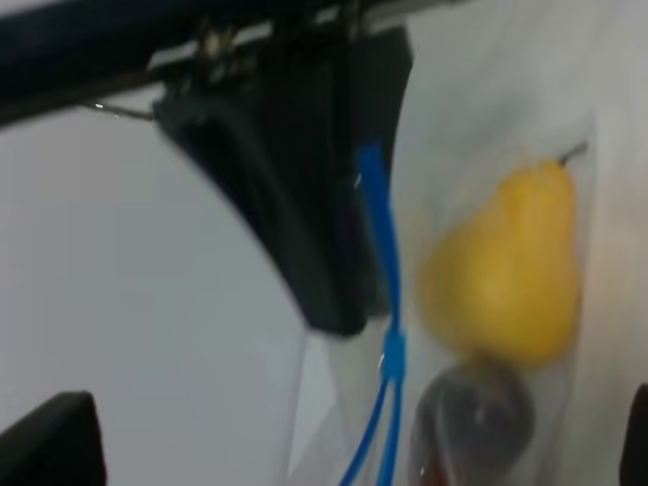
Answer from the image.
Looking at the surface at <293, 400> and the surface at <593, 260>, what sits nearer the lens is the surface at <593, 260>.
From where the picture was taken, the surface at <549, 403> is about 336 millimeters away.
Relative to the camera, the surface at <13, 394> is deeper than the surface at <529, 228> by 245 millimeters.
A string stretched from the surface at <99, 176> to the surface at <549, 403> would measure 348 millimeters.
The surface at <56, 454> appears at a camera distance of 104 millimeters.
